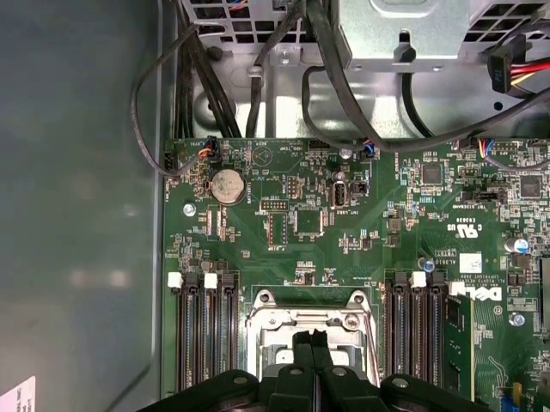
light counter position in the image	No light counter in view.
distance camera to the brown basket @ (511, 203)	Not in this picture.
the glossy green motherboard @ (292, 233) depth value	20.5 cm.
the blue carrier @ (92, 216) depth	No blue carrier in view.
